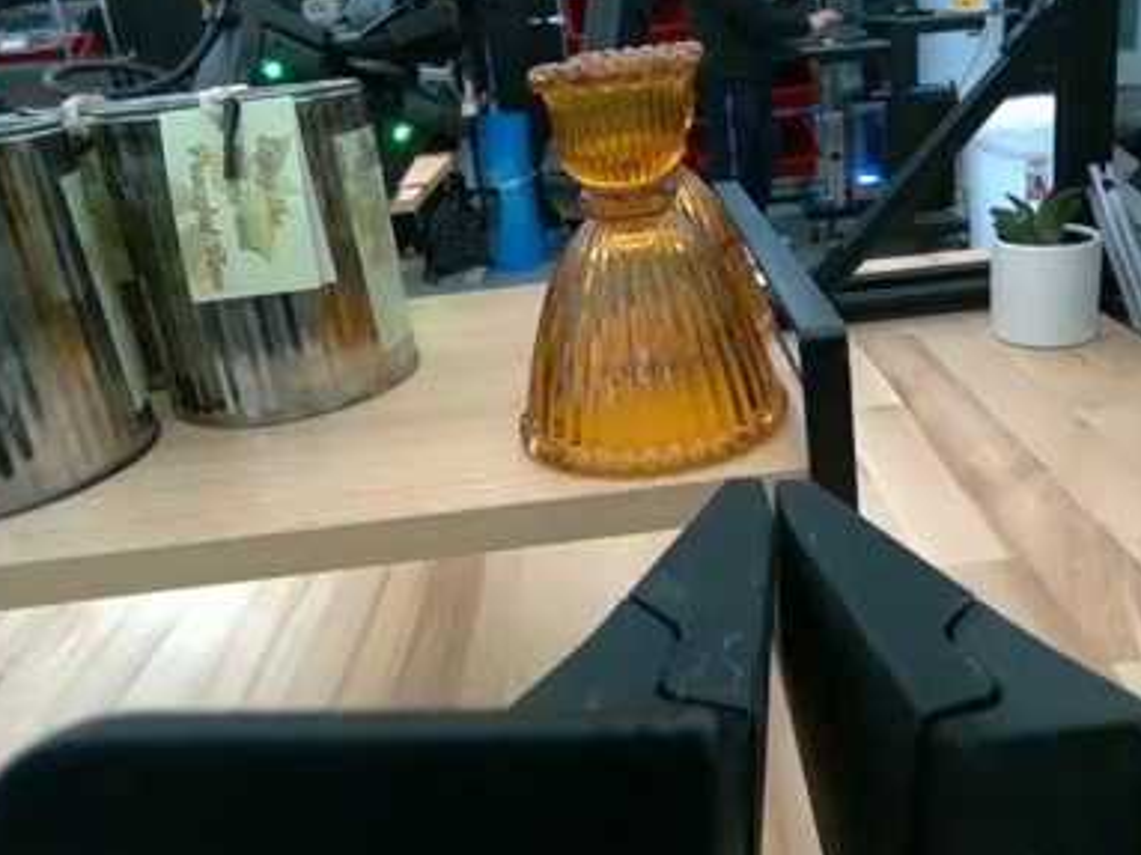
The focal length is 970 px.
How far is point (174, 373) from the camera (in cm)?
27.9
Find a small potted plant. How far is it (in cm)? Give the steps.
Position in the image: (1044, 254)
Endpoints: (1045, 198), (1045, 347)
Size in the image = 347 - 198 = 149 px
Real size ≈ 10.9 cm
Distance from the camera = focal length * real size / size in the image = 970 * 10.9 / 149 = 71.0 cm
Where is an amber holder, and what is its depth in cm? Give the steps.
Position in the image: (659, 397)
Endpoints: (653, 49), (653, 475)
Size in the image = 475 - 49 = 426 px
Real size ≈ 9.5 cm
Distance from the camera = focal length * real size / size in the image = 970 * 9.5 / 426 = 21.6 cm
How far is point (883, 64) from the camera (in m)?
3.355
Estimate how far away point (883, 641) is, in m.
0.067
